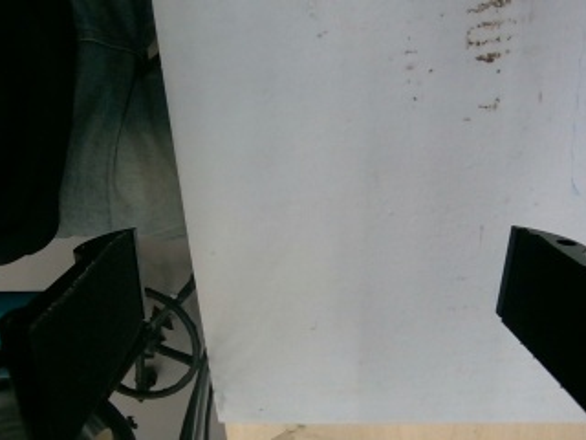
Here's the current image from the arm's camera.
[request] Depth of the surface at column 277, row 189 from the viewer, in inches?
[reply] about 12.5 in
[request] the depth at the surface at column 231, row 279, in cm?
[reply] about 34.0 cm
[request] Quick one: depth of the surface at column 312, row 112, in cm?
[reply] about 30.0 cm
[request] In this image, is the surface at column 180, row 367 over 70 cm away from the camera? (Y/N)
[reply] Y
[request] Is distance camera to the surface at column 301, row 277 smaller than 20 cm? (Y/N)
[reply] N
